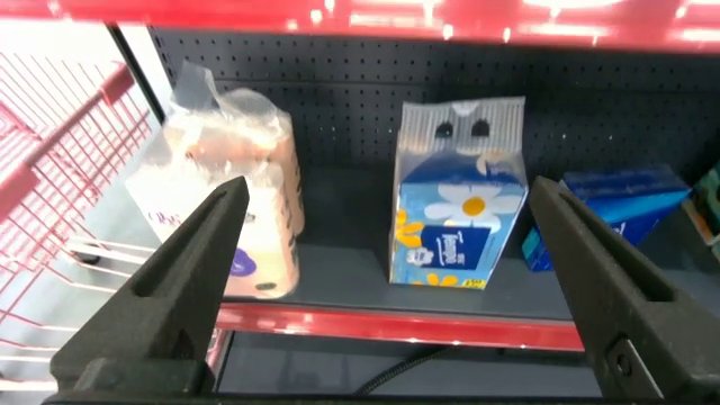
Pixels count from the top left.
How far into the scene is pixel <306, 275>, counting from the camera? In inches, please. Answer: 20.9 inches
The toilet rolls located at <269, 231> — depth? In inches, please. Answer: 16.6 inches
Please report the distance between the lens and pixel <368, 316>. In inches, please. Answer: 19.5 inches
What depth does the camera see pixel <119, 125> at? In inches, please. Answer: 21.8 inches
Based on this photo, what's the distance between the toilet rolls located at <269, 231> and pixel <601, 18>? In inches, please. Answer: 13.6 inches
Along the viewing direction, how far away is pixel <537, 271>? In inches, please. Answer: 21.2 inches
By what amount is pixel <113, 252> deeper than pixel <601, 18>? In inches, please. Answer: 30.5 inches
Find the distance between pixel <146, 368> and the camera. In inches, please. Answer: 2.5 inches
